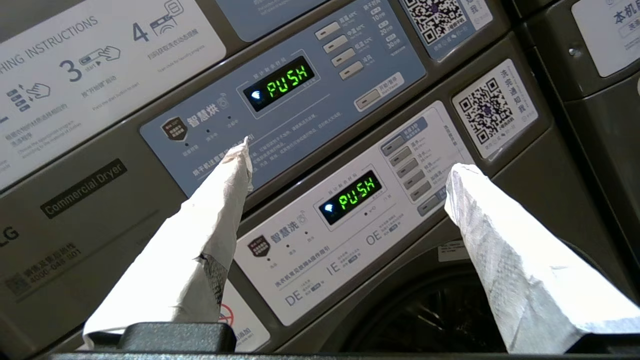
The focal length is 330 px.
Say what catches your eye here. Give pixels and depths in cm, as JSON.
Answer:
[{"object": "control panels", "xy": [345, 210], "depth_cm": 34.2}]

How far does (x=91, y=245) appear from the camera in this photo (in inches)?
11.38

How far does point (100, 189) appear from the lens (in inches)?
11.27

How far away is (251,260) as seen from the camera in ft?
1.061

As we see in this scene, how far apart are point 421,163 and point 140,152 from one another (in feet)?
0.931

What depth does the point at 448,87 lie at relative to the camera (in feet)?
1.218

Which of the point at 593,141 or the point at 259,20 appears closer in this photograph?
the point at 259,20

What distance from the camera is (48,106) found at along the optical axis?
0.272 metres

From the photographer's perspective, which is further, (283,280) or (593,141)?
(593,141)

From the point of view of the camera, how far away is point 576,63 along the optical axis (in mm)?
423

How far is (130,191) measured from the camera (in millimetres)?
293

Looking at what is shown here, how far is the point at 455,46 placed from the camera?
37.2 centimetres

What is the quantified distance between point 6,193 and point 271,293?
245mm

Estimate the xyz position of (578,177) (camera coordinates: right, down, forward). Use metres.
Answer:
(0.349, -0.006, 0.443)

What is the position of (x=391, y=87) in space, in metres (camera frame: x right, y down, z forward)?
(0.074, -0.101, 0.348)

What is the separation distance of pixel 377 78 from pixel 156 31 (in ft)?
0.700

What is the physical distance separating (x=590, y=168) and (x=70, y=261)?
0.662 m

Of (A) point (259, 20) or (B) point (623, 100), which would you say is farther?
(B) point (623, 100)
